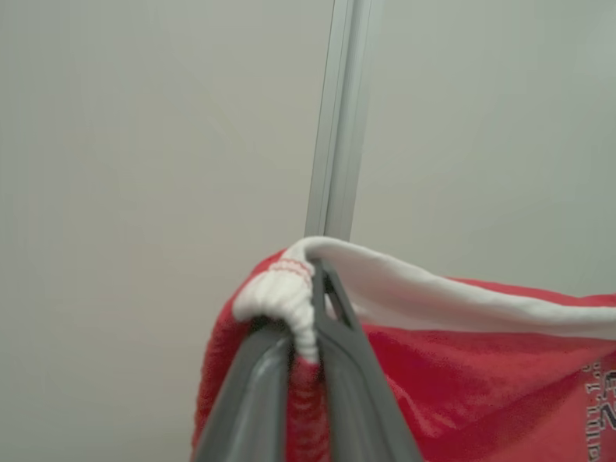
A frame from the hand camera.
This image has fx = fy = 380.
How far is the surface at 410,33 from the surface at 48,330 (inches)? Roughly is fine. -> roughly 21 inches
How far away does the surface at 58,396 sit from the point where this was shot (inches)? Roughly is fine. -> roughly 14 inches
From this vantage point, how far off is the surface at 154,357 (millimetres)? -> roughly 395 millimetres
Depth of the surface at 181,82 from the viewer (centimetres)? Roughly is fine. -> roughly 39 centimetres
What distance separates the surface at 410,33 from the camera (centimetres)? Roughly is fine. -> roughly 51 centimetres
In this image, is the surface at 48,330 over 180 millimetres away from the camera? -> yep
